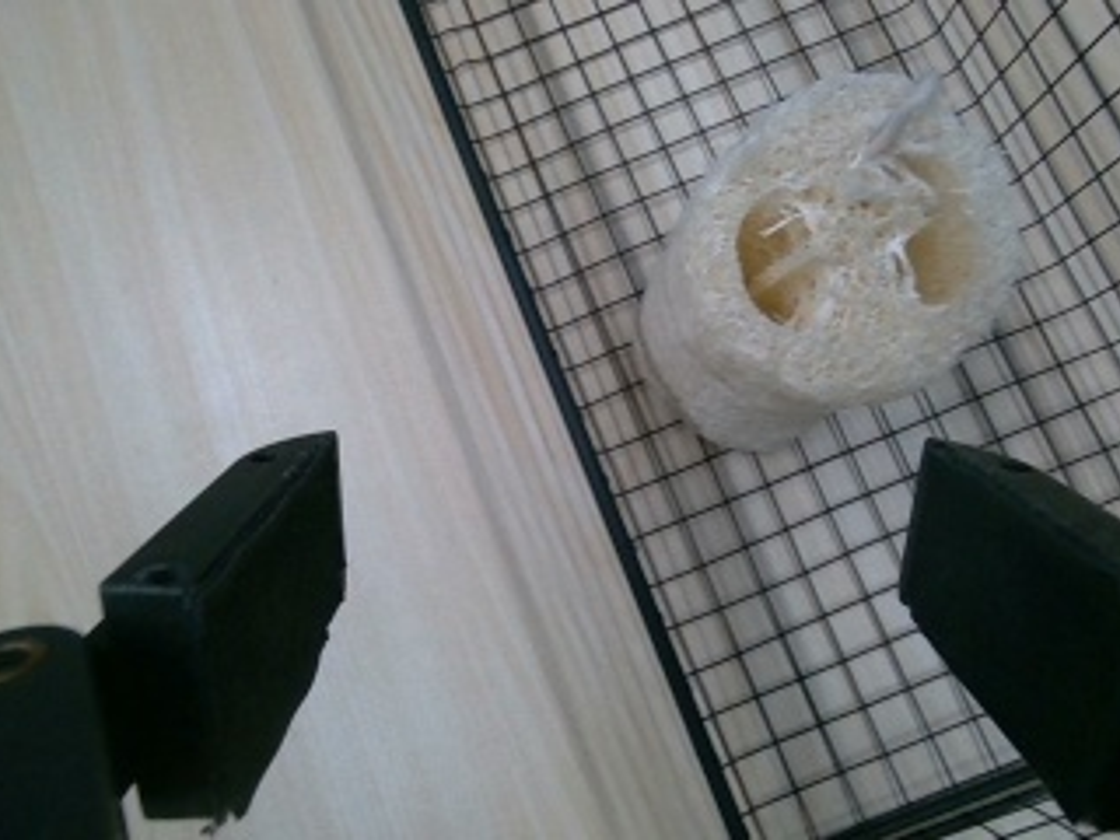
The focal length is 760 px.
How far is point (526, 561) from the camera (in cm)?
21.9
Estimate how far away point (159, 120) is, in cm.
24.9
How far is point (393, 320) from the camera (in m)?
0.233
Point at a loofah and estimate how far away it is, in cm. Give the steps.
Location: (831, 264)
Edge pixels: (747, 134), (908, 393)
Apparent span = √((908 - 747)² + (393 - 134)²) = 305 px
True span ≈ 5.8 cm
Depth = focal length · true span / apparent span = 760 · 5.8 / 305 = 14.5 cm
